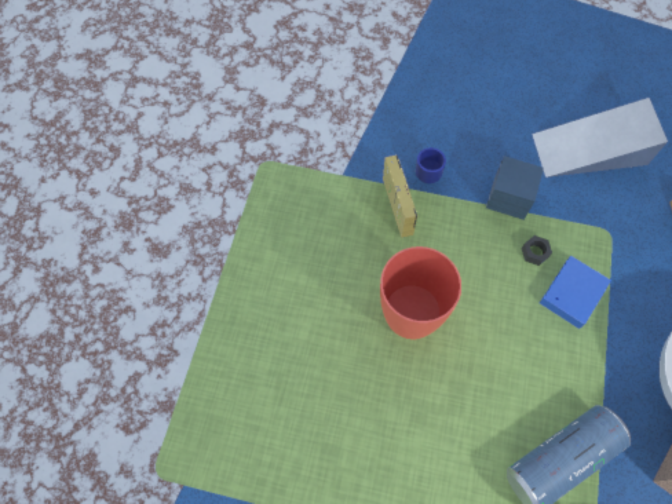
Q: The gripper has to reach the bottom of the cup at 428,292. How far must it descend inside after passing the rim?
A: about 98mm
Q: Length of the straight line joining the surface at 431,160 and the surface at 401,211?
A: about 122mm
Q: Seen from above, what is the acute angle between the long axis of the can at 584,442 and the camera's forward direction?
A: about 62°
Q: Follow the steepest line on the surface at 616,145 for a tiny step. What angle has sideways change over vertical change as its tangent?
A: about 69°
